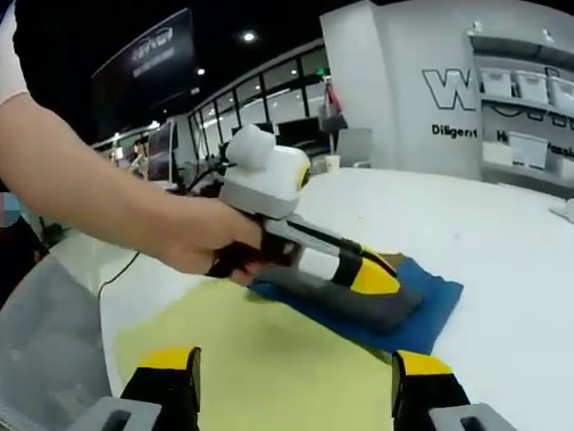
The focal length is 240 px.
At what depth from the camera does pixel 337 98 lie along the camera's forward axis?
257.4 centimetres

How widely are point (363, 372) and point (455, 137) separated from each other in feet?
8.693

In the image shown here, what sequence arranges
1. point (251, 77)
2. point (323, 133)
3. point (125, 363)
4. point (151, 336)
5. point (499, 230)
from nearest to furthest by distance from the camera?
1. point (125, 363)
2. point (151, 336)
3. point (499, 230)
4. point (323, 133)
5. point (251, 77)

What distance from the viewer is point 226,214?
0.200 meters

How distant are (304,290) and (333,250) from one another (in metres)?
0.144

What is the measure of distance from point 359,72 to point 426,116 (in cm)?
87.5

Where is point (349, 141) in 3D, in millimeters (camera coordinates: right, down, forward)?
(666, -810, 2466)

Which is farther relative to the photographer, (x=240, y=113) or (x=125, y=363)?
(x=240, y=113)

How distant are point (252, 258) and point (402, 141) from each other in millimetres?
2737

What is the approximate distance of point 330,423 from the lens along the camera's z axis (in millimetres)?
147

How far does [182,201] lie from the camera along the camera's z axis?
196 mm

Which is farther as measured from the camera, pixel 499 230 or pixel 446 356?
pixel 499 230

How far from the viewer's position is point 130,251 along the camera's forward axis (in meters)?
0.630

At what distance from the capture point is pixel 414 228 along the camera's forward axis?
47.3 centimetres

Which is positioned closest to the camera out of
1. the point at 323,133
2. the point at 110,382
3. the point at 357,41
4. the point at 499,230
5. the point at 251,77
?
the point at 110,382

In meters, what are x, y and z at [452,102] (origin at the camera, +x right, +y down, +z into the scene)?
(1.688, -1.233, 1.866)

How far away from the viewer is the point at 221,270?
22.8cm

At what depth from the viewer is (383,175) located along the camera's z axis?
0.969m

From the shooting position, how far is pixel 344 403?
0.164 metres

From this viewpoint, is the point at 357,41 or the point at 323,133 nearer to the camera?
the point at 357,41

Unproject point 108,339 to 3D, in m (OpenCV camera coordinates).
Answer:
(-0.297, 0.191, 0.275)

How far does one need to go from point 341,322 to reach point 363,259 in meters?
0.109

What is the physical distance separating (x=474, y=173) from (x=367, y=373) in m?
2.620
